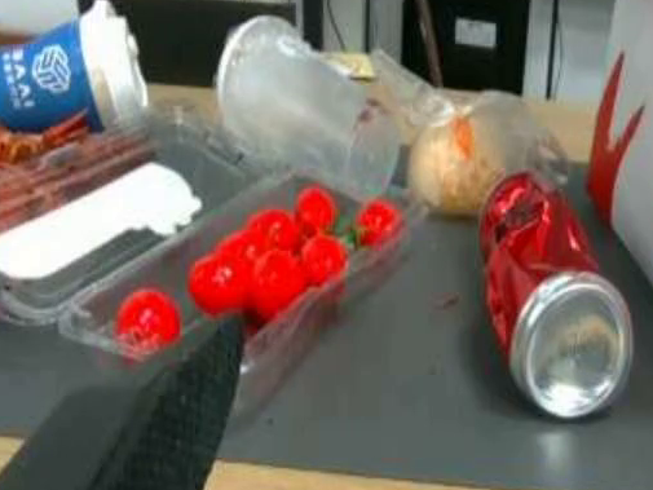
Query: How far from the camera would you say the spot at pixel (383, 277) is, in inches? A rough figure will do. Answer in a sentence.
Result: Its depth is about 15 inches.
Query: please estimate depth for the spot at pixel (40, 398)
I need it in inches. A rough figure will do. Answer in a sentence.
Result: It's 12 inches away.
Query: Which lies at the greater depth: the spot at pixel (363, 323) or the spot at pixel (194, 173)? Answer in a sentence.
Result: The spot at pixel (194, 173) is the farther one.
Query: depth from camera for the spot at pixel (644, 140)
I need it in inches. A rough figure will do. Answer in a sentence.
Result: The spot at pixel (644, 140) sits about 14 inches away.
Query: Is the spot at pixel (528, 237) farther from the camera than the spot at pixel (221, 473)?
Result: Yep
